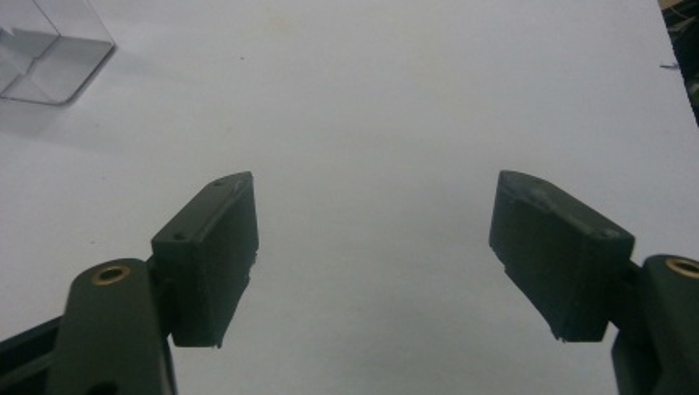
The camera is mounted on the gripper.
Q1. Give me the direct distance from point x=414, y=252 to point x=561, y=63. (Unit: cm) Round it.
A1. ~16 centimeters

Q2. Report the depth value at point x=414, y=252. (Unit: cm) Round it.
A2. ~16 centimeters

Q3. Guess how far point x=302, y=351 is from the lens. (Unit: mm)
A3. ~136 millimeters

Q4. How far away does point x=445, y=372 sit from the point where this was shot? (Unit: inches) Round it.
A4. ~5 inches

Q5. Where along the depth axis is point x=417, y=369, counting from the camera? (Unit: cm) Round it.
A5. ~13 centimeters

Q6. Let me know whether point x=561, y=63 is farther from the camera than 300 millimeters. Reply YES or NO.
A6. NO

